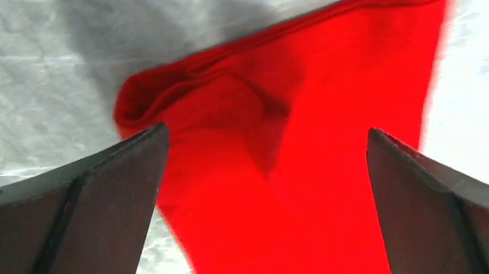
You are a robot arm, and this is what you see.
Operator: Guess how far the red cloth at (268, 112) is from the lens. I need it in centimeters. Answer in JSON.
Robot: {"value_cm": 20.2}
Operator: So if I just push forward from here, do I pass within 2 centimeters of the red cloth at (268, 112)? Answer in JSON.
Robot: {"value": false}
